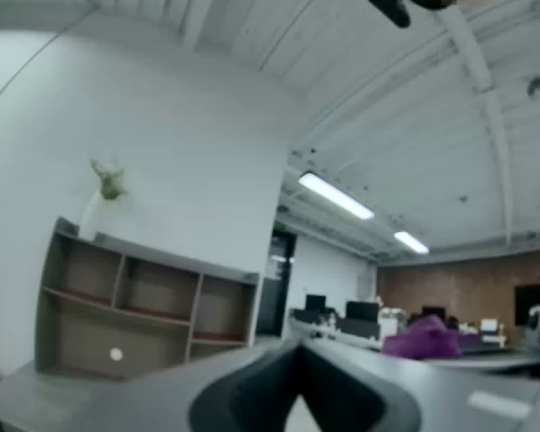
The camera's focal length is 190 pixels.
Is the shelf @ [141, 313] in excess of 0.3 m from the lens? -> Yes.
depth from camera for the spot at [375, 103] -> 1.4 m.
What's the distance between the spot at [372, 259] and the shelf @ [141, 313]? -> 5.6 m.
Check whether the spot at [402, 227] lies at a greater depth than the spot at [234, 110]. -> Yes.
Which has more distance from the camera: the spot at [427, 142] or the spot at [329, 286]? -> The spot at [329, 286].
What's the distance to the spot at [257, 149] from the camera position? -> 1.2 m.
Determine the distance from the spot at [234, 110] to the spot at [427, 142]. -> 1.9 m.
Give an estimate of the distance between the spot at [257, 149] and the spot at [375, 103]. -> 1.1 m.
